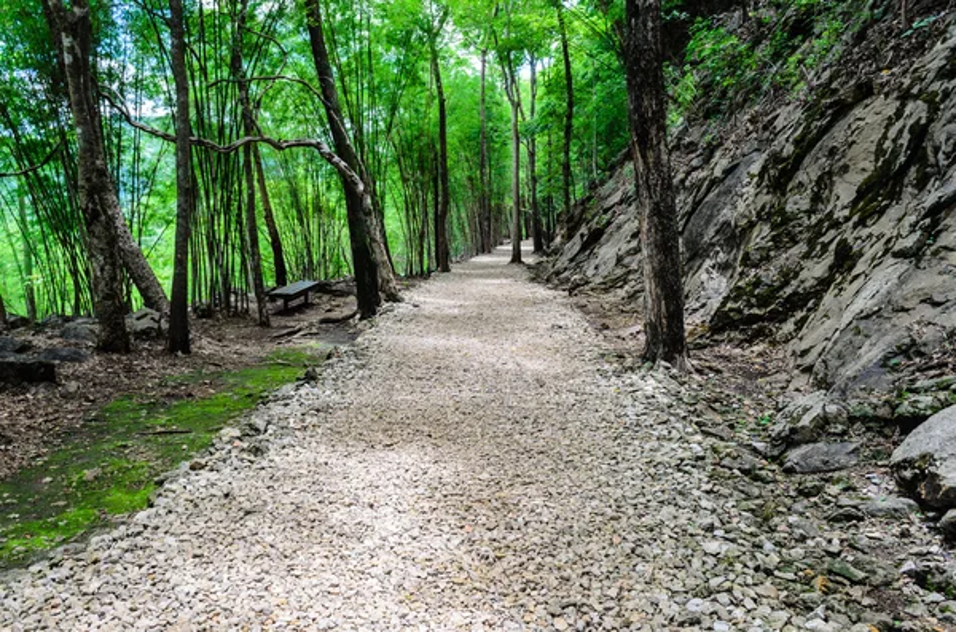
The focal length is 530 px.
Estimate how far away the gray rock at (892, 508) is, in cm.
226.1
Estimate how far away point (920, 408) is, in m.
2.58
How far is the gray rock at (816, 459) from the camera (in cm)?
276.4
